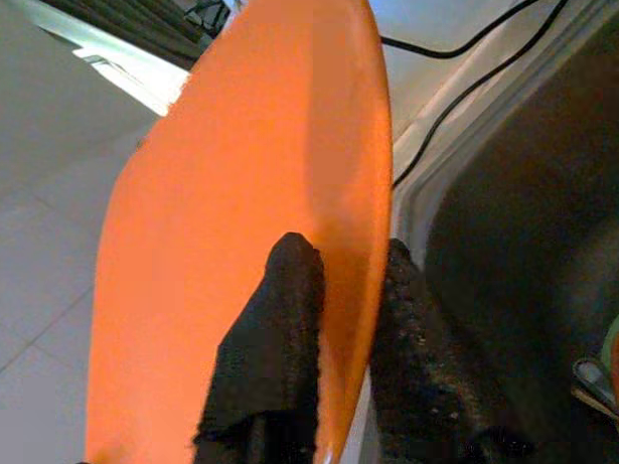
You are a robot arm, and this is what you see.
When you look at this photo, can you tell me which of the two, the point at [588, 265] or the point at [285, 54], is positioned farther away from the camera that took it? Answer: the point at [588, 265]
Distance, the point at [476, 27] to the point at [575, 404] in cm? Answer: 36.0 cm
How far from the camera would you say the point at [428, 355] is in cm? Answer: 6.3 cm
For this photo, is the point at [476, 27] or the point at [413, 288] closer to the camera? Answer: the point at [413, 288]
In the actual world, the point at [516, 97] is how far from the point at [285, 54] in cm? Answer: 29.9 cm
